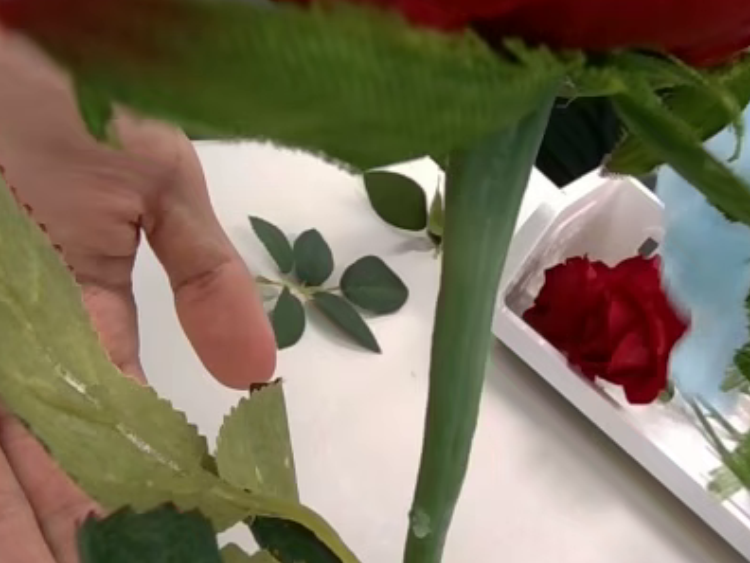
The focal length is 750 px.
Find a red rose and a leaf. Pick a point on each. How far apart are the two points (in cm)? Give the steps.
Red rose: at (627, 325), depth ~ 53.4 cm
Leaf: at (368, 283), depth ~ 54.5 cm
Difference across the image ~ 18.9 cm
Depth difference = 54.5 - 53.4 = 1.1 cm
Distance = sqrt(difference across the image**2 + depth difference**2) = sqrt(18.9**2 + 1.1**2) = 18.9 cm
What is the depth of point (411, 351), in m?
0.533
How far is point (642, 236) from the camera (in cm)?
75.1
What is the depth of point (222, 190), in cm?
54.3
